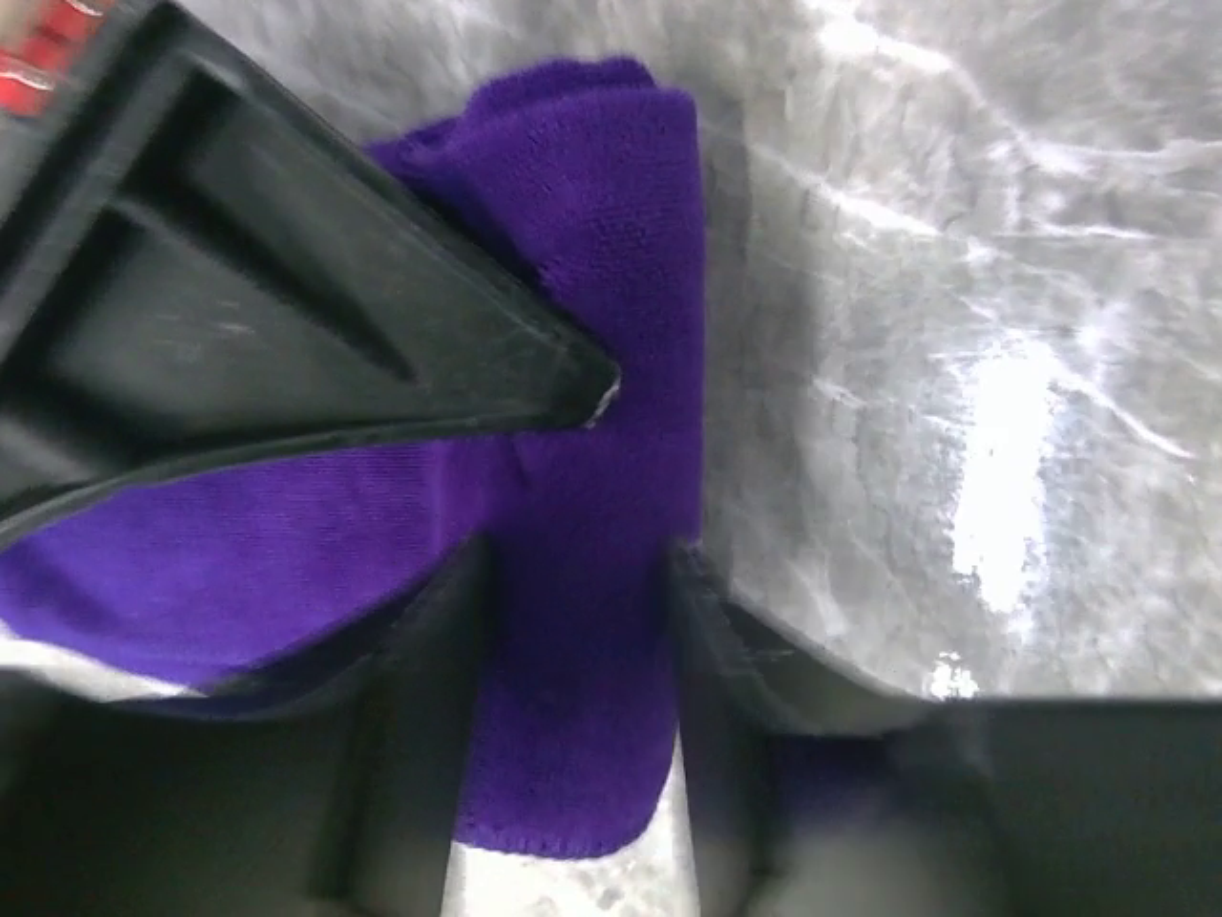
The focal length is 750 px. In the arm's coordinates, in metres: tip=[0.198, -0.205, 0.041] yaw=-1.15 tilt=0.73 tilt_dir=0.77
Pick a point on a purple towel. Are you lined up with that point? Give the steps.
Purple towel: pixel (188, 581)
Going straight down, the gripper lands at: (578, 552)
Offset right in the picture ≈ -0.127 m
Offset up in the picture ≈ -0.030 m
Picture right, in the arm's axes = (cos(yaw), sin(yaw)) = (cos(-1.15), sin(-1.15)) = (0.408, -0.913)
Picture up, in the arm's axes = (-sin(yaw), cos(yaw)) = (0.913, 0.408)
Move = offset right · picture right + offset up · picture up = -0.127 · (0.408, -0.913) + (-0.030) · (0.913, 0.408) = (-0.079, 0.104) m
Goal = tip + move = (0.198, -0.205) + (-0.079, 0.104) = (0.119, -0.101) m
Length of the move = √((-0.079)² + 0.104²) = 0.131 m
Lined up (within 0.02 m)? 0.131 ≥ 0.02, so no
